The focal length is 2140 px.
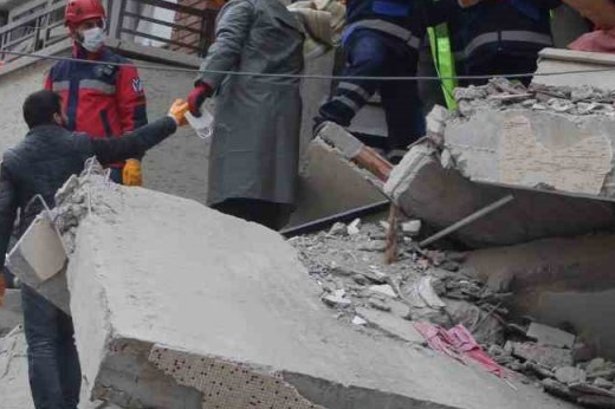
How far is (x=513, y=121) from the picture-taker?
27.0 feet

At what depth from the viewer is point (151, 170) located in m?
12.0

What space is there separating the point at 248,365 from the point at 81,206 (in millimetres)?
1347

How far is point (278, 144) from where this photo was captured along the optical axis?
35.0ft

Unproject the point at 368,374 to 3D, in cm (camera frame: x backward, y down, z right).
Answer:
(-783, 62, 22)

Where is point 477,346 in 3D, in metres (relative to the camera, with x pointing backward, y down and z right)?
(-8.58, 0.57, 0.67)

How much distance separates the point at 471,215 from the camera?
906 centimetres

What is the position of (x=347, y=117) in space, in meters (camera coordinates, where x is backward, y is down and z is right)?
(-10.78, -0.44, 0.20)

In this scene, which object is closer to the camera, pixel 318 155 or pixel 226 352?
pixel 226 352

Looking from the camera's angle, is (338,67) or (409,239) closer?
(409,239)

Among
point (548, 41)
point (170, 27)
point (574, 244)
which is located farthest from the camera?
point (170, 27)

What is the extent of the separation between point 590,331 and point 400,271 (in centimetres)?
83

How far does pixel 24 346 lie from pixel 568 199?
312 cm

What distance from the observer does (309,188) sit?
35.2ft

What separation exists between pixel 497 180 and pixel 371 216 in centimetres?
165

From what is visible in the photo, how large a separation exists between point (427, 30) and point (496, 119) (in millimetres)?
2730

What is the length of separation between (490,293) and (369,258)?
1.91 ft

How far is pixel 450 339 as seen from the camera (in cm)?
856

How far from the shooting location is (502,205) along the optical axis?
890 centimetres

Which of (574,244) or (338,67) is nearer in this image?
(574,244)

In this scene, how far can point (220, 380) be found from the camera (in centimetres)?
752

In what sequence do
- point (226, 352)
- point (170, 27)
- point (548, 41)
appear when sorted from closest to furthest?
1. point (226, 352)
2. point (548, 41)
3. point (170, 27)

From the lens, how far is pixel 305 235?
32.5 ft
